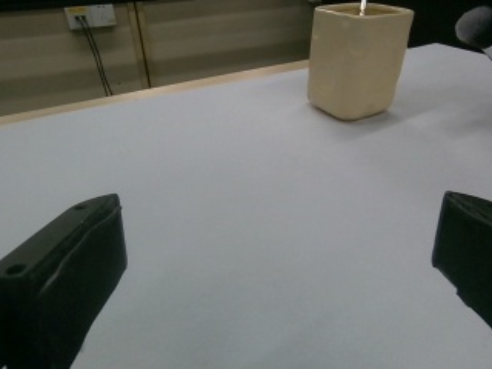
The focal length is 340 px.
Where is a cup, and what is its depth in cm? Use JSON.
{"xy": [357, 49], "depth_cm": 32.3}
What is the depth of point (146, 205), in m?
0.259
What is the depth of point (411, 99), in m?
0.425
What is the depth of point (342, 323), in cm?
17.8
